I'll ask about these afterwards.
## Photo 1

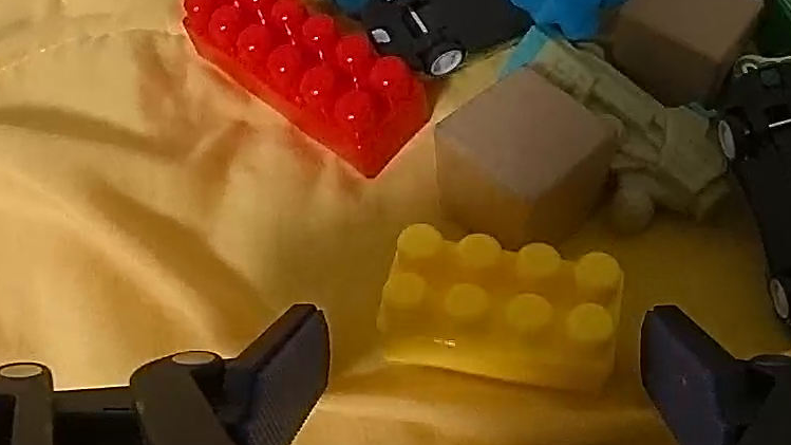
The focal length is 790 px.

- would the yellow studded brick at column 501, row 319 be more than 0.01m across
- Yes
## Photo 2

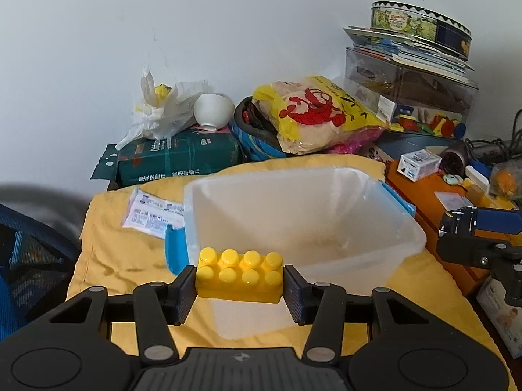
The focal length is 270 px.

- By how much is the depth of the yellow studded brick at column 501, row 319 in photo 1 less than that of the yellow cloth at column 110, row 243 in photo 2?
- 0.277m
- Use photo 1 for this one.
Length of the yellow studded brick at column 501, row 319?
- 0.048m
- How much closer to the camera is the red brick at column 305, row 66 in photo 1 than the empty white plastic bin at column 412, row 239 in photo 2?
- 0.088m
